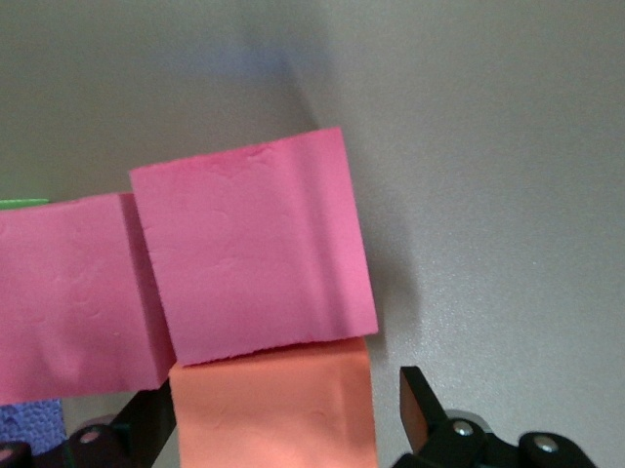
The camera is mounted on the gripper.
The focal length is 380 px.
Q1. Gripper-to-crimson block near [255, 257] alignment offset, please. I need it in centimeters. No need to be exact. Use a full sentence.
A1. Relative to where the gripper currently aims, the crimson block near [255, 257] lies 1 centimeter left and 6 centimeters up.

